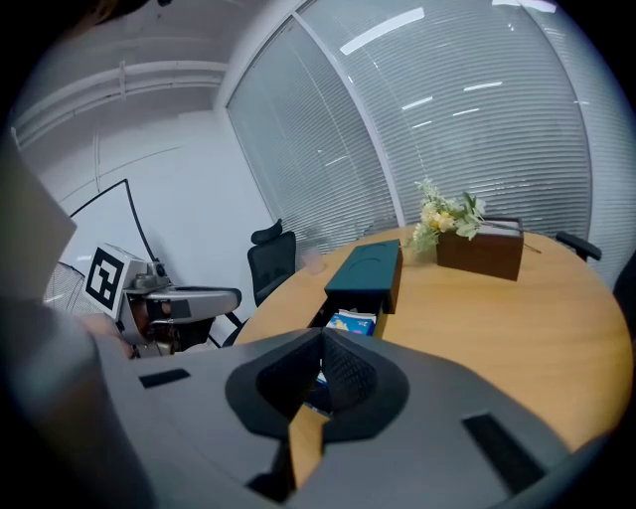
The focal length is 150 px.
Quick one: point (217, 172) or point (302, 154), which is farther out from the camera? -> Point (217, 172) is further away.
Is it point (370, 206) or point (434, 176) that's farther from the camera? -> Point (370, 206) sits farther back.
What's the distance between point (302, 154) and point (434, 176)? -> Roughly 78.3 cm.
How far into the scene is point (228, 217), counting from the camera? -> Close to 118.4 cm.
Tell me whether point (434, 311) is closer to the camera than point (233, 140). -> Yes.
